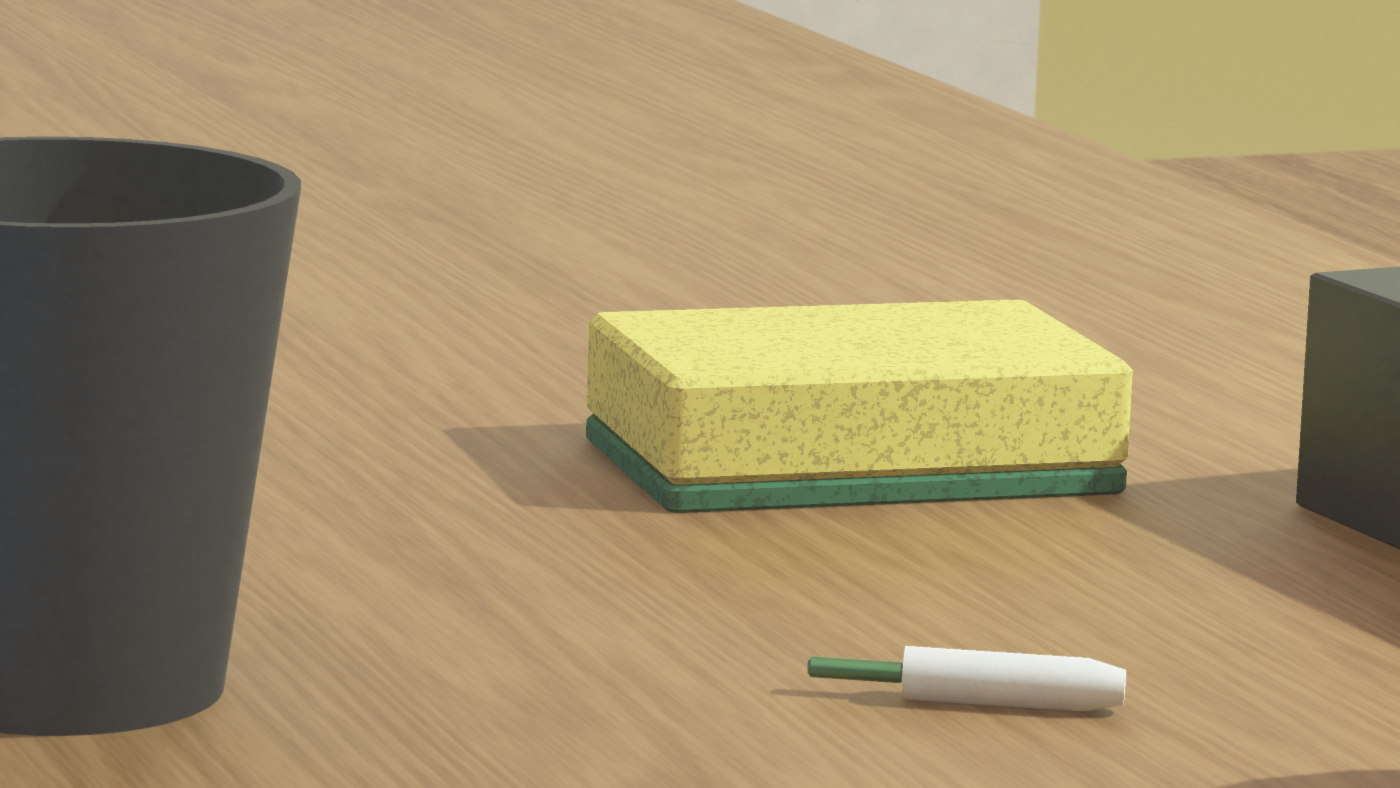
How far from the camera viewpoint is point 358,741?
0.868 metres

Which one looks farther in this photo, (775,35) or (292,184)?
(775,35)

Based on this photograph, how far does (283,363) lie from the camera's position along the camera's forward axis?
115.8cm

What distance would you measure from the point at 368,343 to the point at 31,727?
32.9cm

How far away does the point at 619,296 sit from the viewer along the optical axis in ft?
4.086

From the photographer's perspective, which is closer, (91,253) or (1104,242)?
(91,253)

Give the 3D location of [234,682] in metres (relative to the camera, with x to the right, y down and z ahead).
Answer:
(-0.086, 0.054, 0.901)

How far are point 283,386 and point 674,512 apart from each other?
5.52 inches

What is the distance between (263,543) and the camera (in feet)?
3.272

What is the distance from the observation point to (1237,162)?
570.4cm

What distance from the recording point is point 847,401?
1.037 meters

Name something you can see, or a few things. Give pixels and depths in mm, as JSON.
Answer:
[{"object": "sponge", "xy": [856, 405], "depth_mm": 1038}]

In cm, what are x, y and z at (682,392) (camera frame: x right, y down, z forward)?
(-0.4, 0.0, 102.6)

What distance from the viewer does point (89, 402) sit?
843mm

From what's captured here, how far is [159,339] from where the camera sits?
0.844 m

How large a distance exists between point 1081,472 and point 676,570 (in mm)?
113

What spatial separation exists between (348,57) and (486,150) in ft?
0.556

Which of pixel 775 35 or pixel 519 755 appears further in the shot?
pixel 775 35
